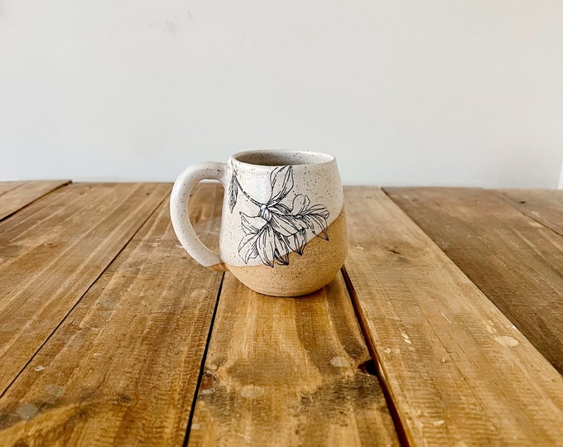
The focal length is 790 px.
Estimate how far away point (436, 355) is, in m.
0.489
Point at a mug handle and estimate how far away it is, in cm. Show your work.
Location: (184, 212)
Endpoints: (194, 165), (195, 260)
Apparent size = sqrt((195 - 194)**2 + (260 - 165)**2) = 95 px
Actual size ~ 6.8 cm
Depth = focal length * actual size / apparent size = 790 * 6.8 / 95 = 56.5 cm
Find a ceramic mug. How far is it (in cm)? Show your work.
Location: (271, 219)
Endpoints: (173, 193), (347, 241)
Apparent size = sqrt((347 - 173)**2 + (241 - 193)**2) = 180 px
Actual size ~ 12.5 cm
Depth = focal length * actual size / apparent size = 790 * 12.5 / 180 = 54.9 cm
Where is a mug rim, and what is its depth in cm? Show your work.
Location: (281, 154)
Endpoints: (231, 156), (335, 158)
Apparent size = sqrt((335 - 231)**2 + (158 - 156)**2) = 104 px
Actual size ~ 7.6 cm
Depth = focal length * actual size / apparent size = 790 * 7.6 / 104 = 57.7 cm
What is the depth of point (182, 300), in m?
0.567
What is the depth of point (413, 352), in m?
0.492
